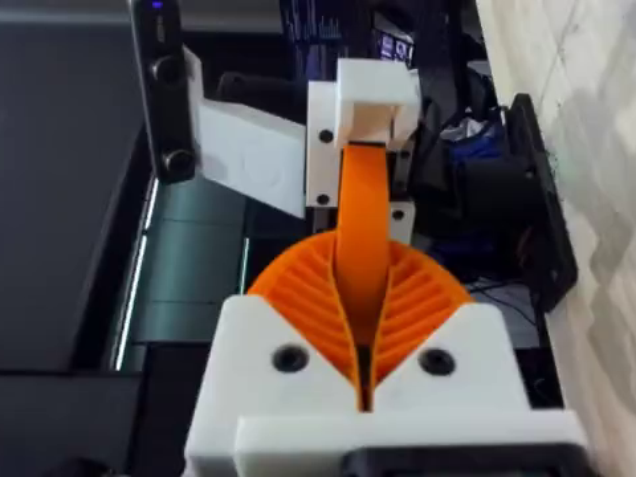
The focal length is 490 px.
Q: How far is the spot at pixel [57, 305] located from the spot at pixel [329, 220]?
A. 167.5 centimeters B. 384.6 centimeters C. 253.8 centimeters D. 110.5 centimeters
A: C. 253.8 centimeters
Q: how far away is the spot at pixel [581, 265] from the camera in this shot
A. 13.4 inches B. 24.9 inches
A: A. 13.4 inches
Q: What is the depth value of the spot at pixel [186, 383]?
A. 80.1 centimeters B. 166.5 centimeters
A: B. 166.5 centimeters
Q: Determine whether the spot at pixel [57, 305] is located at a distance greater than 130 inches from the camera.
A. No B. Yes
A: A. No
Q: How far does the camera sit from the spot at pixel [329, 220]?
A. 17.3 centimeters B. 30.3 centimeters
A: B. 30.3 centimeters
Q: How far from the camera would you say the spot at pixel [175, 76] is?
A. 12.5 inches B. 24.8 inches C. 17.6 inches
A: A. 12.5 inches
